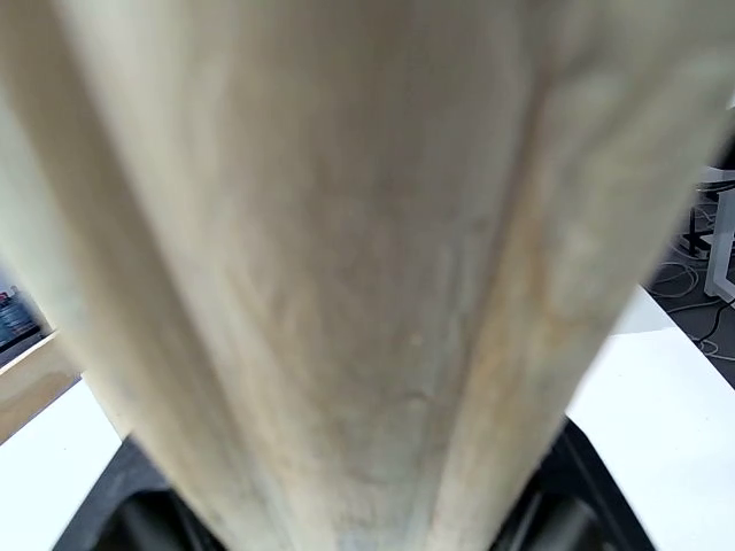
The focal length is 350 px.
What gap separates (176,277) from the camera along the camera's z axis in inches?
1.78

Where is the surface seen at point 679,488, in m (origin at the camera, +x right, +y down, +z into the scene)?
(0.155, 0.093, 0.171)

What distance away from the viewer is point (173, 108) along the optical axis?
0.039m

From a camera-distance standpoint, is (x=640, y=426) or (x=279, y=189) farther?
(x=640, y=426)

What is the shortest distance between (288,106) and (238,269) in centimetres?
2.0

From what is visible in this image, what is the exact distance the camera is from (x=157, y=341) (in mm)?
47

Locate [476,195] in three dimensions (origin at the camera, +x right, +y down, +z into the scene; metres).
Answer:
(0.013, -0.013, 0.042)

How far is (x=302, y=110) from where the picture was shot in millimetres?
39

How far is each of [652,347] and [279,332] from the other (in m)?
0.299

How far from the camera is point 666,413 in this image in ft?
0.680

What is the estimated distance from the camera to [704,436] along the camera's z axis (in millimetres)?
190

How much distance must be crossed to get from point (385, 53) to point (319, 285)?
0.087 feet

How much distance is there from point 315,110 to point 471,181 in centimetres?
2.0

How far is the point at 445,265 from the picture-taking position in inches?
1.75

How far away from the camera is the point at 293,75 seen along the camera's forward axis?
1.47 inches

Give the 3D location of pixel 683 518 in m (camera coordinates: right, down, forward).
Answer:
(0.148, 0.102, 0.160)

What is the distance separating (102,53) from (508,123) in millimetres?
45

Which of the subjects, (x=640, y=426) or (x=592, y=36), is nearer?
(x=592, y=36)

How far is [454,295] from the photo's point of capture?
0.150 ft

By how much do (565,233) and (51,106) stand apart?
0.193 feet
